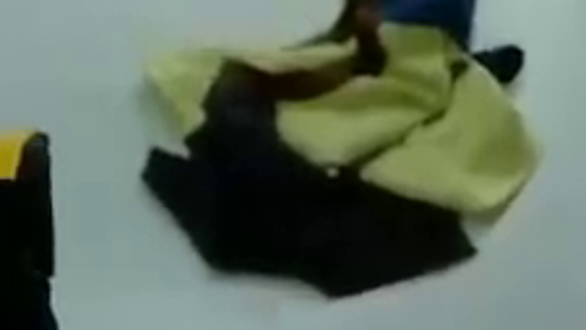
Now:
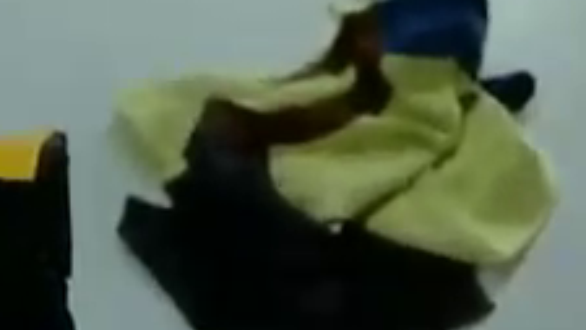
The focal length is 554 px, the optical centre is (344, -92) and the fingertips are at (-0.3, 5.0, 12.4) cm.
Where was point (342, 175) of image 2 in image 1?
[341, 127]
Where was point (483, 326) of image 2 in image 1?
[467, 267]
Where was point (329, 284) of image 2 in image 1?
[326, 225]
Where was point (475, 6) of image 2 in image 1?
out of view
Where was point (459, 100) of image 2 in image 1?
[449, 67]
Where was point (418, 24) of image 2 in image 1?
out of view
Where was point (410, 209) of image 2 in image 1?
[401, 161]
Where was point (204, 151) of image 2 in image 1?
[220, 104]
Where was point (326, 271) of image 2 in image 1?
[324, 213]
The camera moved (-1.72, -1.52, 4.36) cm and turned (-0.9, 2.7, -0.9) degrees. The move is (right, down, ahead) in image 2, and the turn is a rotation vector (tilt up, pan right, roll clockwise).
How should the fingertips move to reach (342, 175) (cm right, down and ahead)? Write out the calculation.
In image 1: (341, 127)
Lens distortion: too large to triangulate
Estimated depth: about 26.4 cm
Right of the camera: about -0.1 cm
Down from the camera: about 13.9 cm
Offset = (right, down, depth) - fingertips = (-0.1, 13.9, 26.4) - (-0.3, 5.0, 12.4) = (0.2, 8.9, 14.0) cm
Between the fingers? no
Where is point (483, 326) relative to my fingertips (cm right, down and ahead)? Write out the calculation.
In image 1: (467, 267)
Lens distortion: too large to triangulate
Estimated depth: about 20.8 cm
Right of the camera: about 6.8 cm
Down from the camera: about 20.5 cm
Offset = (right, down, depth) - fingertips = (6.8, 20.5, 20.8) - (-0.3, 5.0, 12.4) = (7.1, 15.5, 8.4) cm
Between the fingers? no
